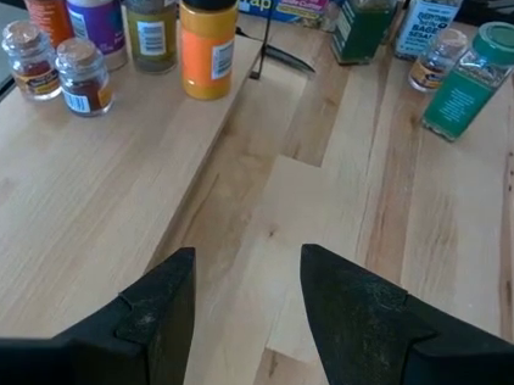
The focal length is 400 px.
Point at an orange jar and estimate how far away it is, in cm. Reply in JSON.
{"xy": [212, 4], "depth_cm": 29.4}
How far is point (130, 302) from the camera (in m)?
0.071
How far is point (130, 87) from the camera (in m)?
0.374
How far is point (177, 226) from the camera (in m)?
0.345
